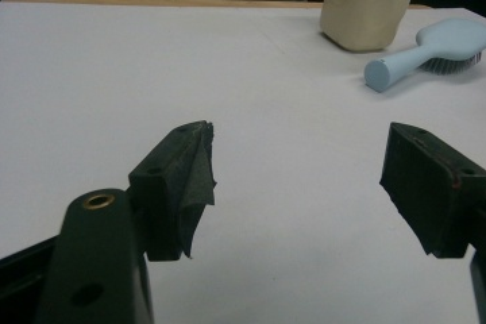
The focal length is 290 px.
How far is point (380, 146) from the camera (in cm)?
22.6
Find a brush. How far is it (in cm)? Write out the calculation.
Pixel: (452, 41)
Endpoints: (423, 29), (433, 72)
Apparent size = sqrt((433 - 423)^2 + (72 - 29)^2) = 44 px
Physical size ≈ 5.3 cm
Distance = focal length * physical size / apparent size = 290 * 5.3 / 44 = 34.9 cm
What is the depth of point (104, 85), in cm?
22.7
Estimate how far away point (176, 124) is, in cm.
20.6
